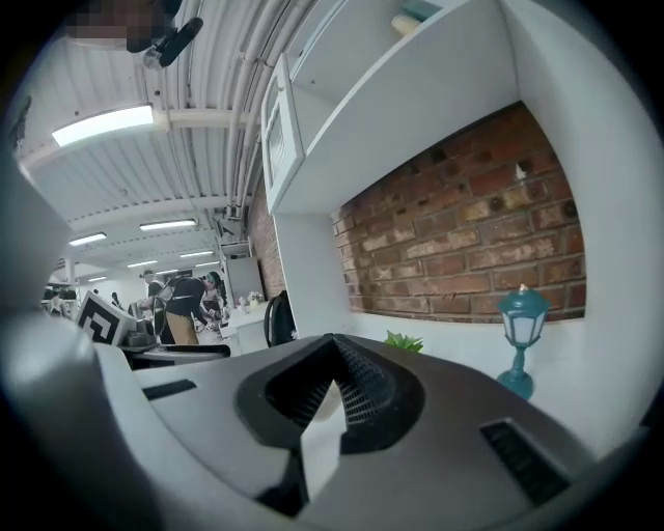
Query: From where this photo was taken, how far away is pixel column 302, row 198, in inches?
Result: 19.1
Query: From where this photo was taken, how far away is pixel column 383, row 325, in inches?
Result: 19.7
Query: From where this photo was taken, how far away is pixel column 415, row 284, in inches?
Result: 18.7
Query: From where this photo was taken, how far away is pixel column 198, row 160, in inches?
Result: 68.1
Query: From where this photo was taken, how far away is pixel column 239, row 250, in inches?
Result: 122.8
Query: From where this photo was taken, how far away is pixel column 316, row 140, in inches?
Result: 10.2
